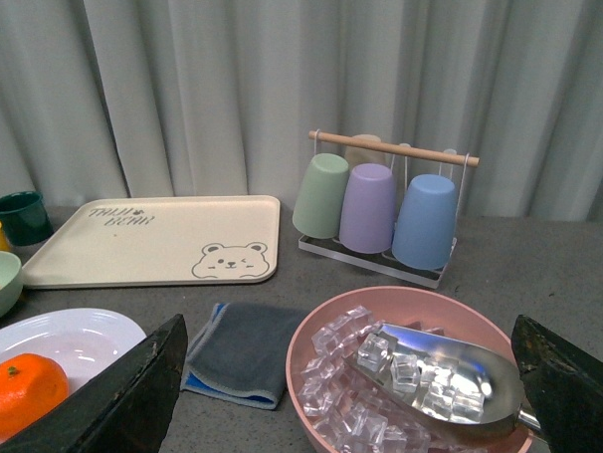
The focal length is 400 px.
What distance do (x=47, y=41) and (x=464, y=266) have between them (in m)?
0.746

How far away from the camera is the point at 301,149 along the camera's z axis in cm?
71.6

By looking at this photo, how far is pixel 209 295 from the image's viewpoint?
55.9 cm

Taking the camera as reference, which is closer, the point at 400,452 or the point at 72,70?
the point at 400,452

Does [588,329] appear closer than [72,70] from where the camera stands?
Yes

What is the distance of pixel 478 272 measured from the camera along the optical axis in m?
0.599

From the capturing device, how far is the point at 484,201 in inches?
30.52

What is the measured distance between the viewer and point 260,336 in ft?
1.526

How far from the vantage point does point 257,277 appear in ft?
1.898

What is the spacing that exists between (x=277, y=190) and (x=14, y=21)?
1.613 ft

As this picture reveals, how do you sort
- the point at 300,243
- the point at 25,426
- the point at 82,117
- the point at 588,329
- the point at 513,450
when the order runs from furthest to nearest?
the point at 82,117, the point at 300,243, the point at 588,329, the point at 25,426, the point at 513,450

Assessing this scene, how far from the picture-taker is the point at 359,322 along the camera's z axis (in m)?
0.388

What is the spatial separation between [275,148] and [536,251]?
48.5 centimetres

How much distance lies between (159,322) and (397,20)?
0.556 meters

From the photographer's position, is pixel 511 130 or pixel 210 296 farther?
pixel 511 130

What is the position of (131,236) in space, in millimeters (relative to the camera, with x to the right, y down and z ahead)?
(-294, 18, 691)

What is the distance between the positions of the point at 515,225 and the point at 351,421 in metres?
0.562

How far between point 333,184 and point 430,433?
0.331 meters

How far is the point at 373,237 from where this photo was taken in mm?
537

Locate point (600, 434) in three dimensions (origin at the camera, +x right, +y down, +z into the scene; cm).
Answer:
(5.6, 3.9, 7.2)

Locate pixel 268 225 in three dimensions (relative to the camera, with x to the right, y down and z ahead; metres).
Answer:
(-0.060, -0.001, 0.719)

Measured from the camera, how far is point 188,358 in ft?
1.420

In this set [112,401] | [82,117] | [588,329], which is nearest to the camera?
[112,401]
